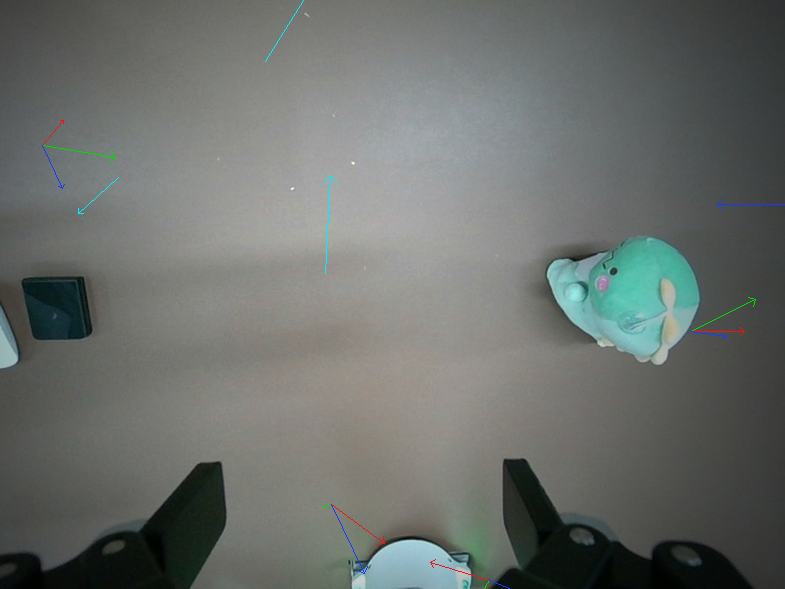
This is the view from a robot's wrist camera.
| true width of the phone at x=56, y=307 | 7.8 centimeters |
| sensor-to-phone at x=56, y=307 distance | 61.9 centimeters |
